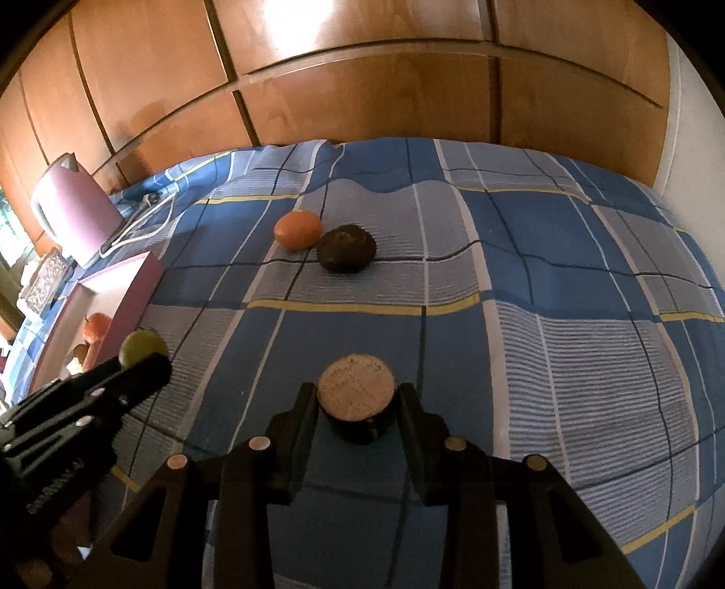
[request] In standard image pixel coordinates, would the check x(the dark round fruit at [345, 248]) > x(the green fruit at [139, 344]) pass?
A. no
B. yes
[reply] B.
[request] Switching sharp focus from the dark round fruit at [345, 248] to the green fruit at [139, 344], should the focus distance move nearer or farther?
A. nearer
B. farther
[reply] A.
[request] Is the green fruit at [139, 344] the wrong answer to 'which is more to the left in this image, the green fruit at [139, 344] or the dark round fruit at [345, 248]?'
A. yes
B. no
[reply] B.
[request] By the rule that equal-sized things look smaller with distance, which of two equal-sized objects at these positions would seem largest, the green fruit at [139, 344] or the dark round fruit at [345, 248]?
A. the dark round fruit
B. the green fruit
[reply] B.
